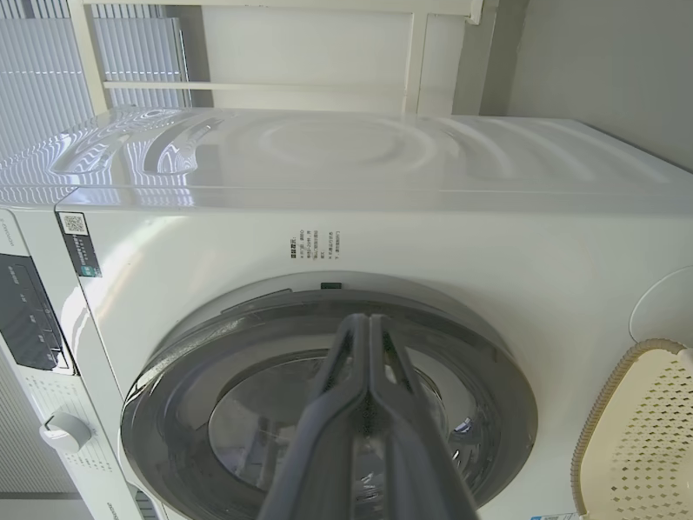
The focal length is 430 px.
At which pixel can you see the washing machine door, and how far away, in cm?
[190,432], 48.2 cm

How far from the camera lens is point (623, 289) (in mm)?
420

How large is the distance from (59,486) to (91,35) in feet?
6.05

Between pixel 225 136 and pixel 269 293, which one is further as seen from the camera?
pixel 225 136

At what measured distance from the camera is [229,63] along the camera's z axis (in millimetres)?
1083

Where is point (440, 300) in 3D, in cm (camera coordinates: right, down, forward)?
(9.2, 4.0, 40.9)

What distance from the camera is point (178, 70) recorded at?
42.86 inches

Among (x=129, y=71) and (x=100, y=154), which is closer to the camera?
(x=100, y=154)

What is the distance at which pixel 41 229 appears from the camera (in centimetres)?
38.3

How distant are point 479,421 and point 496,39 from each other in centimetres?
86.4

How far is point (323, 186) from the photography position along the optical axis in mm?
419

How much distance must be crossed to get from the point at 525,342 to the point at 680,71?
41.9 cm

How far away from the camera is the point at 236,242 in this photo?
1.284 ft

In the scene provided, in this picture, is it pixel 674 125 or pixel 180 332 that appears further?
pixel 674 125

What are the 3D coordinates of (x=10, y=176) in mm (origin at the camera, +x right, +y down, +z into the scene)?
(-345, -86, 436)

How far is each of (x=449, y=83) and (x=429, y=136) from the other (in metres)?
0.65

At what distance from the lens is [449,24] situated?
3.473ft

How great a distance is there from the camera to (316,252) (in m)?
0.40
